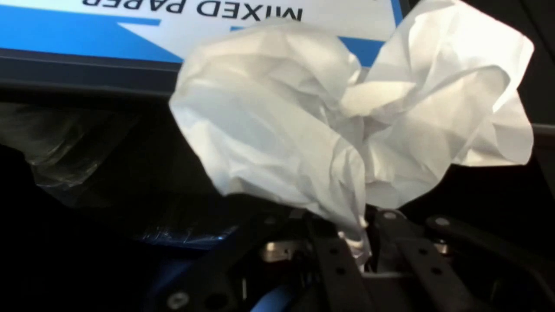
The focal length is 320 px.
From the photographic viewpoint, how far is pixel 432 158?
0.131 m

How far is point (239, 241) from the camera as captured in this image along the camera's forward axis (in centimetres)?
10.8

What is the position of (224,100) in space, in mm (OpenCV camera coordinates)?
(-21, -22, 122)

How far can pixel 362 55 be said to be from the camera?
8.08 inches

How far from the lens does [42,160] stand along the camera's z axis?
0.973 ft

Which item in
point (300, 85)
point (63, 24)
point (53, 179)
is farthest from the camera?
point (53, 179)

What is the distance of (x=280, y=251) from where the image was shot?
0.118m

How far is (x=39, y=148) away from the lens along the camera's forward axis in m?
0.285

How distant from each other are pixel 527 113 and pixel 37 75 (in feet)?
0.943

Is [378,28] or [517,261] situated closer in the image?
[517,261]

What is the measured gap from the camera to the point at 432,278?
85 millimetres

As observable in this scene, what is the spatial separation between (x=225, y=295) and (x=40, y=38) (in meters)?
0.204

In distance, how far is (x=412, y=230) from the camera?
0.119 metres

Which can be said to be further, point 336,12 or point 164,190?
point 164,190

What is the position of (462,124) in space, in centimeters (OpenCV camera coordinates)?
(7.4, -1.4, 12.8)

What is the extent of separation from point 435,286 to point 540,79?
195 millimetres

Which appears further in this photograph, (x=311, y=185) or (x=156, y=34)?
(x=156, y=34)

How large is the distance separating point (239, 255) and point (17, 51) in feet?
0.636

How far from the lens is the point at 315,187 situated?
0.388 feet

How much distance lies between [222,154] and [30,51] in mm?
158

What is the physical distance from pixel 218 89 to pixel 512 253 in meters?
0.116

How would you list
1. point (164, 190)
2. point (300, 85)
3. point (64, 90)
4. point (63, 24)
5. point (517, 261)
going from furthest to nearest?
point (164, 190) → point (63, 24) → point (64, 90) → point (300, 85) → point (517, 261)

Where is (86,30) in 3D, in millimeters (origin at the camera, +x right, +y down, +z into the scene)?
(-122, -81, 202)
